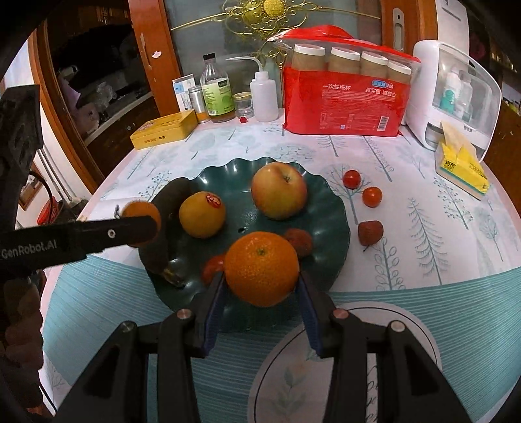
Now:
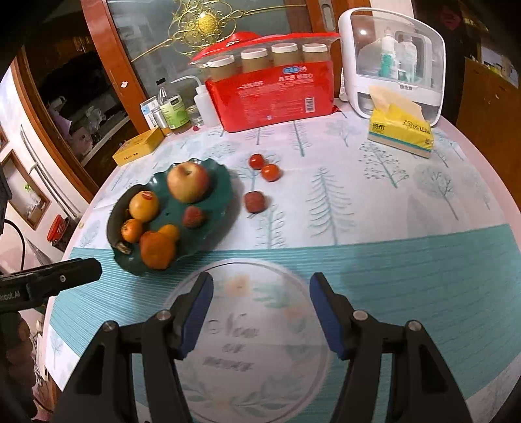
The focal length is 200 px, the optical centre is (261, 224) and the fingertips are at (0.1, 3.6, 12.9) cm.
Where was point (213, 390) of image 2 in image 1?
out of view
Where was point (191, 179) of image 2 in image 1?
[293, 189]
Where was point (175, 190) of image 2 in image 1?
[265, 199]
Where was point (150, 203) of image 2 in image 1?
[218, 212]
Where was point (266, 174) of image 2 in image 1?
[369, 198]
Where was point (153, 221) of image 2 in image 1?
[217, 238]
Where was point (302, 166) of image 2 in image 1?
[393, 193]
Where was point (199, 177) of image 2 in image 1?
[300, 188]
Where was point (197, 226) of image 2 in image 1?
[307, 255]
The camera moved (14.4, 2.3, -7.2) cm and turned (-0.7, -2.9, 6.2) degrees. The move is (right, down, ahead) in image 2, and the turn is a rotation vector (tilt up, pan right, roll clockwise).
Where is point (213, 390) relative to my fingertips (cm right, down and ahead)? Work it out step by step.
In image 1: out of view, so can't triangulate
Depth by eye ≈ 14.6 cm
Right of the camera ≈ -4.9 cm
Down from the camera ≈ 17.0 cm
Offset = (right, down, depth) - fingertips = (-4.9, 17.0, 14.6) - (0.1, 3.6, 12.9) = (-5.0, 13.4, 1.7) cm
Between the fingers? no
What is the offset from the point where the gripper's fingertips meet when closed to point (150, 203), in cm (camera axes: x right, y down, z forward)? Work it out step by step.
In image 1: (218, 212)
Lens distortion: too large to triangulate
Depth by eye ≈ 29.2 cm
Right of the camera ≈ -18.2 cm
Down from the camera ≈ -3.3 cm
Offset = (right, down, depth) - fingertips = (-18.2, -3.3, 29.2) - (0.1, 3.6, 12.9) = (-18.3, -6.9, 16.3) cm
Between the fingers? no
